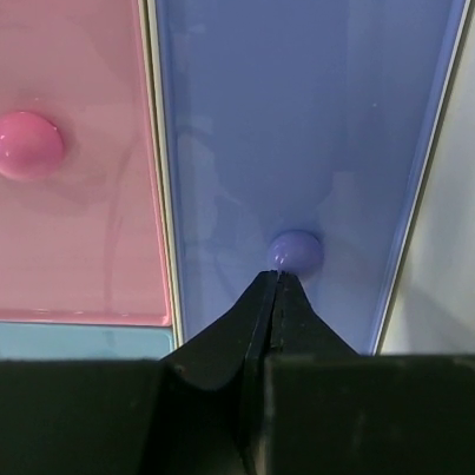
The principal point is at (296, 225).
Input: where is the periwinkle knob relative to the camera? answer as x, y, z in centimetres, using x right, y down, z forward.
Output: (0.0, 0.9, 15.7)
